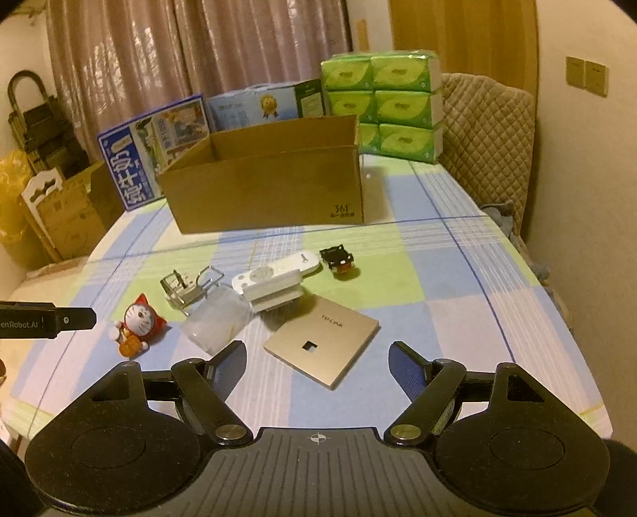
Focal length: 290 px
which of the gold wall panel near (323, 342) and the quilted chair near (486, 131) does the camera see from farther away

the quilted chair

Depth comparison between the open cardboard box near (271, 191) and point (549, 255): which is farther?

point (549, 255)

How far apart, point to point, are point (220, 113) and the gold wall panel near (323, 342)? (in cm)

63.1 centimeters

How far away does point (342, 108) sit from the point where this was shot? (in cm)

62.6 centimeters

